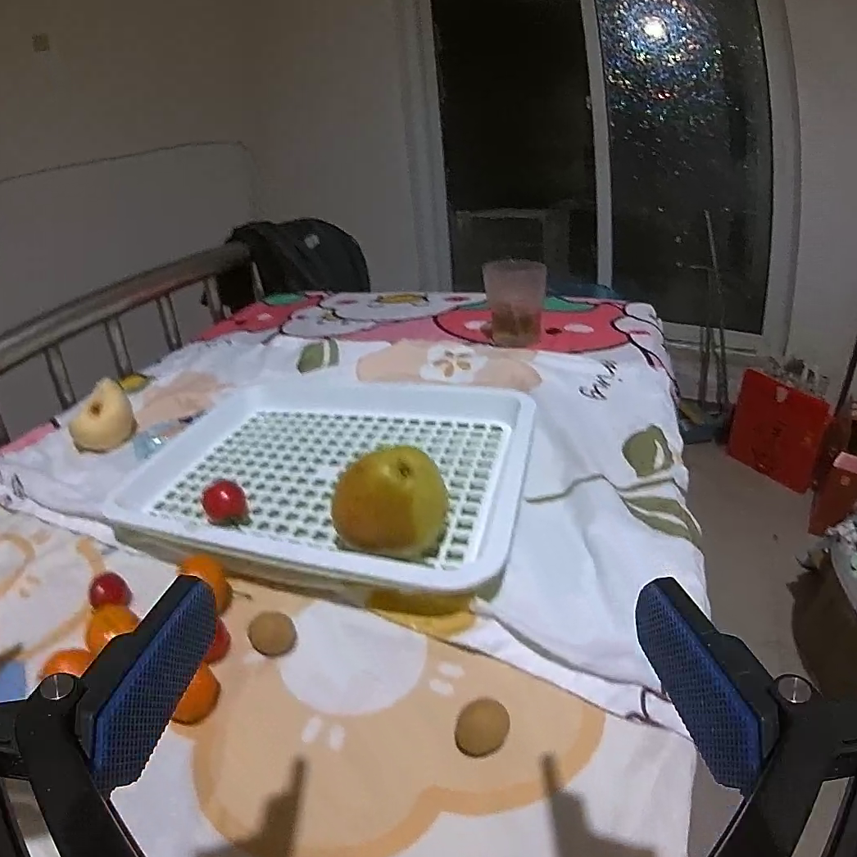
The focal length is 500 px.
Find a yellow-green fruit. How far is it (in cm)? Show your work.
Location: (391, 500)
Edge pixels: (332, 502), (447, 502)
Size in pixels = 447 − 332 = 115 px
Real size ≈ 6.8 cm
Depth = focal length × real size ÷ size in pixels = 500 × 6.8 ÷ 115 = 29.6 cm
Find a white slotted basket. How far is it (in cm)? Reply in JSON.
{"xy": [286, 437], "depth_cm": 47.5}
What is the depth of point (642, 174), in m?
1.693
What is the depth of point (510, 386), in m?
0.545
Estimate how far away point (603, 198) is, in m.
1.804
